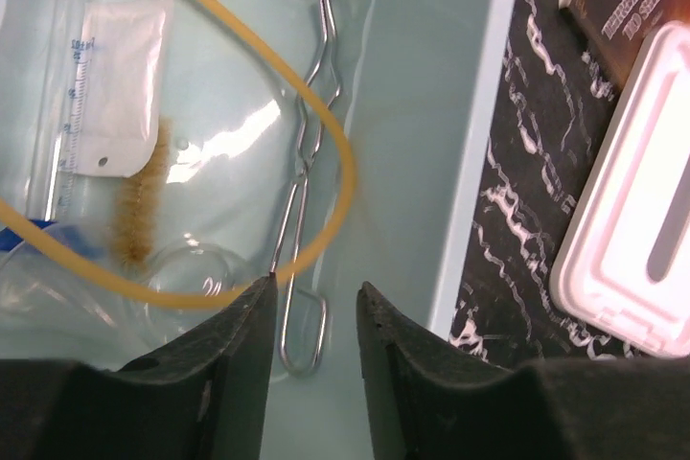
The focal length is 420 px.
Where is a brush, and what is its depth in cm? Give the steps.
Location: (140, 192)
Edges: (119, 190), (159, 197)
Size in the image = √((159 − 119)² + (197 − 190)²) = 41 px
True size ≈ 2.2 cm
Depth = focal length × true size / size in the image = 420 × 2.2 / 41 = 22.5 cm
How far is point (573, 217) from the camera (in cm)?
37.9
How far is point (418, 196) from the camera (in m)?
0.182
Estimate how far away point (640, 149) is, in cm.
38.1
